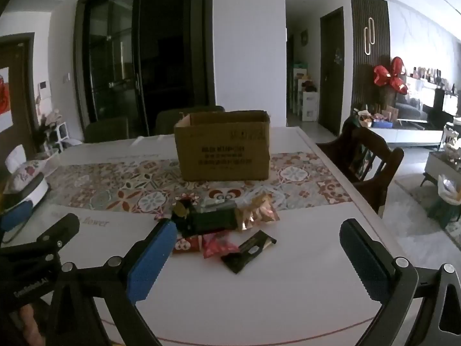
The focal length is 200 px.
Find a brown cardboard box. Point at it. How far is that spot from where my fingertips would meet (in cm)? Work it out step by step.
Where the fingertips would meet: pixel (260, 214), depth ~ 12.9 cm
Brown cardboard box: pixel (218, 145), depth ~ 45.7 cm
Ahead = object depth - fingertip depth = 45.7 - 12.9 = 32.8 cm
Right of the fingertips ~ -9.4 cm
Down from the fingertips ~ -7.0 cm
Total distance = sqrt(ahead**2 + right**2 + down**2) = sqrt(32.8**2 + (-9.4)**2 + (-7.0)**2) = 34.8 cm
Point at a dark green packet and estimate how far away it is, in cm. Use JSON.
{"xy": [252, 247], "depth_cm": 29.8}
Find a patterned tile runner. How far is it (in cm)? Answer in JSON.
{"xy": [300, 182], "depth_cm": 49.4}
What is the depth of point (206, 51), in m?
1.395
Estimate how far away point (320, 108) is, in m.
3.558
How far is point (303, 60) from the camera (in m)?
3.952
